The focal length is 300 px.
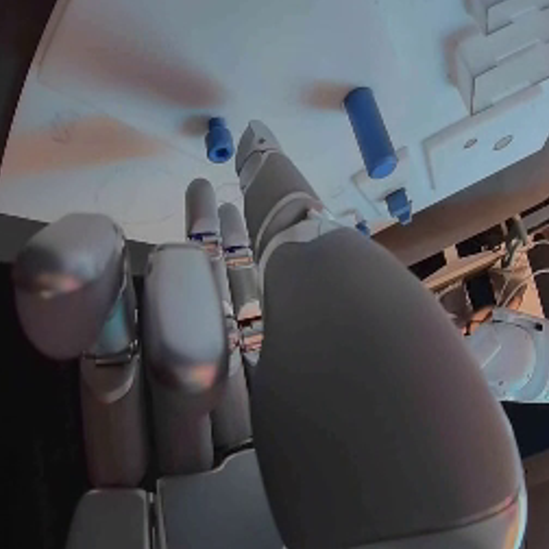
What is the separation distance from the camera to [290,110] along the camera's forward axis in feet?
0.506

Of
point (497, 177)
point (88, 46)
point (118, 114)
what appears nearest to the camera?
point (88, 46)

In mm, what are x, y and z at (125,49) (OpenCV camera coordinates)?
(-61, -71, 97)

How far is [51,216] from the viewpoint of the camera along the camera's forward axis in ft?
0.543

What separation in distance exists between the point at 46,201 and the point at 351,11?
0.190 m

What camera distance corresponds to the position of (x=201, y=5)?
0.300 feet

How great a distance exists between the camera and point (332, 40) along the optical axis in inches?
4.64

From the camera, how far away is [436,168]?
0.245m

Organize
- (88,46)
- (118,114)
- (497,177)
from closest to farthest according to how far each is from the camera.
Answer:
(88,46) → (118,114) → (497,177)

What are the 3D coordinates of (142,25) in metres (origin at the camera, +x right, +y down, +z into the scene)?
(-0.052, -0.075, 0.091)

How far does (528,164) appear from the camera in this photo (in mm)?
310

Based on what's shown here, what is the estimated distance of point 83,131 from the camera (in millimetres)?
123

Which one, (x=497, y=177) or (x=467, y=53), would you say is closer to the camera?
(x=467, y=53)

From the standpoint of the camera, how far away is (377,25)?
0.113 metres

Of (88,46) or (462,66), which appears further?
(462,66)

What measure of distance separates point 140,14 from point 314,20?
0.071m

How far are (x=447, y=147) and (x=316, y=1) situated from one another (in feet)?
0.561

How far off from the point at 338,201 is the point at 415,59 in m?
0.142

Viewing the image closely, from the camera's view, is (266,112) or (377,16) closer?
(377,16)

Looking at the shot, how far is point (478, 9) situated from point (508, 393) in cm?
37.7

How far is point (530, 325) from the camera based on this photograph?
310mm

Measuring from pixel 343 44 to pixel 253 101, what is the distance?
0.051 m

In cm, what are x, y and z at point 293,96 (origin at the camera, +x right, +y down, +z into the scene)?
(0.9, -7.6, 14.6)
